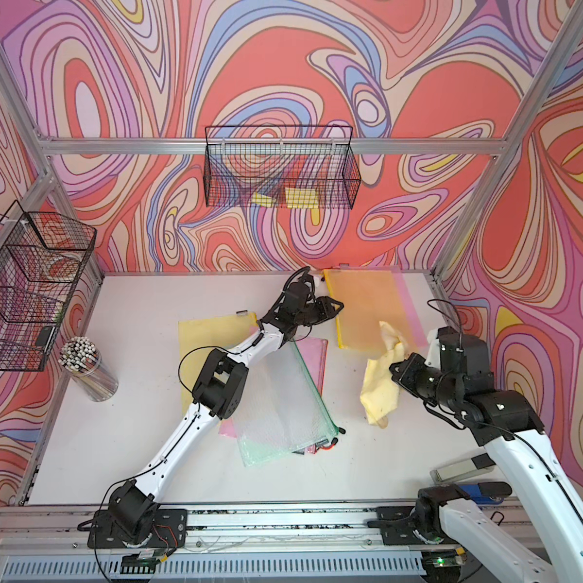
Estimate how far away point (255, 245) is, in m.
1.193
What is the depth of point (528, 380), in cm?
86.4
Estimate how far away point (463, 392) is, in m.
0.543
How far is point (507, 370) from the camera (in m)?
0.944
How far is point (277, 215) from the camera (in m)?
1.105
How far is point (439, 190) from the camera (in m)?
1.033
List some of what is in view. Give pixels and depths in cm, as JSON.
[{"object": "pink mesh document bag", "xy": [420, 334], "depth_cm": 107.6}, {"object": "yellow sticky notes", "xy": [297, 199], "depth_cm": 84.5}]
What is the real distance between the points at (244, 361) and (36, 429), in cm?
60.0
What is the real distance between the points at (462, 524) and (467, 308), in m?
0.708
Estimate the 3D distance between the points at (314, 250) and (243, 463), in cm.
70.5
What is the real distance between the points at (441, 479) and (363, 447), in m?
0.172
